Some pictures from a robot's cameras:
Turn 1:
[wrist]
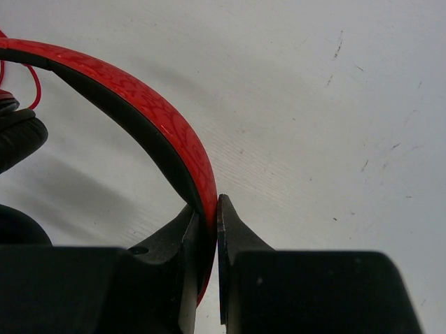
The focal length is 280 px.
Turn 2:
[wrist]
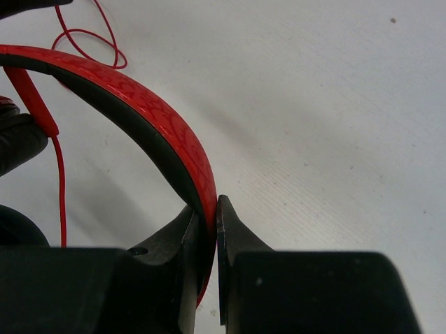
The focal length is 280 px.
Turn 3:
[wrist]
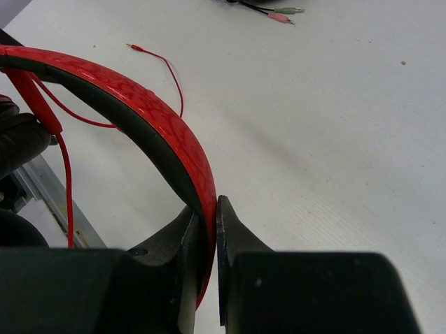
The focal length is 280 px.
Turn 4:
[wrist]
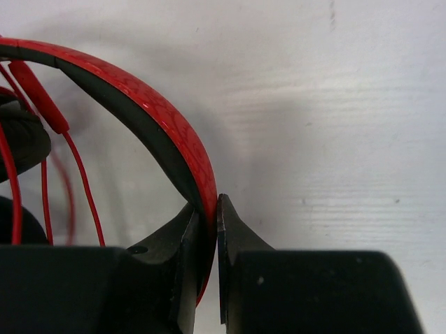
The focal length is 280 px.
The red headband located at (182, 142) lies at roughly 106 mm from the camera.
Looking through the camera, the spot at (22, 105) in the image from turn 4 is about 137 mm away.
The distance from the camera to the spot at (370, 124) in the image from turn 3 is 363 mm.
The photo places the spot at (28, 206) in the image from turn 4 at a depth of 220 mm.
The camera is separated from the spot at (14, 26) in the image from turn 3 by 616 mm.
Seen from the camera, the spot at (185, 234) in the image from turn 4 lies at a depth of 93 mm.
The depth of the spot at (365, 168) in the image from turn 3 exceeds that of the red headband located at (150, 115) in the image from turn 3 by 246 mm.
